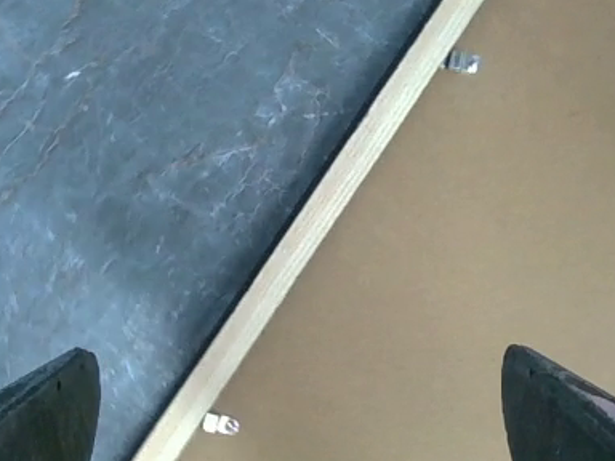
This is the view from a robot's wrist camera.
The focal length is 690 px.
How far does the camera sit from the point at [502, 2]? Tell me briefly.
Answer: 309 mm from the camera.
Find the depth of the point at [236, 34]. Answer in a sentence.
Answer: I'd estimate 293 mm.
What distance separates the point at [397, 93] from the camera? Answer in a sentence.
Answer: Its depth is about 297 mm.
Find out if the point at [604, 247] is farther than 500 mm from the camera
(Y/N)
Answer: N
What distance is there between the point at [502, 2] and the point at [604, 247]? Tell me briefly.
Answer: Somewhere around 123 mm.
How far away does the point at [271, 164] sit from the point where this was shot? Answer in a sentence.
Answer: It's about 300 mm away.
